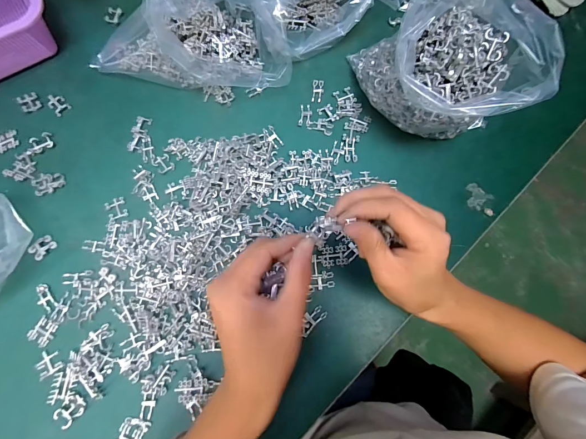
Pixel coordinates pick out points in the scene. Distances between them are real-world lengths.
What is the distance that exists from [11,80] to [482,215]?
655mm

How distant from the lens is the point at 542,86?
0.868 feet

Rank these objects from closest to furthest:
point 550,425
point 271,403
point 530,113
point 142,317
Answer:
point 271,403 → point 550,425 → point 142,317 → point 530,113

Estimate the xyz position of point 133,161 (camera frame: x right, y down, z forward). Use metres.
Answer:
(-0.208, -0.077, 0.404)

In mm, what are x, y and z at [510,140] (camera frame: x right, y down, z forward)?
(293, -108, 407)

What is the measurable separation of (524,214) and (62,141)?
1393 millimetres

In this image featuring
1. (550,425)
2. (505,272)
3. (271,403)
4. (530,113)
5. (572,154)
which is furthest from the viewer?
(572,154)

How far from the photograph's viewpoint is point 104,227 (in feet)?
1.28

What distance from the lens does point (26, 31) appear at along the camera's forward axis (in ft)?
1.22

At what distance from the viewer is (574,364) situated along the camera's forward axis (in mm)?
284

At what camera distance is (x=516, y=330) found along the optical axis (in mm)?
292

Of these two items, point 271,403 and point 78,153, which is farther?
point 78,153

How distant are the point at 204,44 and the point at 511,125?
1.394ft

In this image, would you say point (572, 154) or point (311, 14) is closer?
point (311, 14)

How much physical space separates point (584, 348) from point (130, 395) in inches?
18.10

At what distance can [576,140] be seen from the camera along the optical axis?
129.3 cm

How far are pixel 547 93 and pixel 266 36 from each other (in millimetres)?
329

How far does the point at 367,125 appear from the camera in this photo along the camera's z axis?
1.356 feet

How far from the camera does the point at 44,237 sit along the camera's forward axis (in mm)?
385

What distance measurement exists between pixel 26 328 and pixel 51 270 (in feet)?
0.22

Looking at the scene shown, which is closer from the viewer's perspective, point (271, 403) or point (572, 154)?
point (271, 403)

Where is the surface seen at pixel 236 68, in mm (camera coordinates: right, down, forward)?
(-78, -209, 415)

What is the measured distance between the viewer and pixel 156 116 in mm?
420
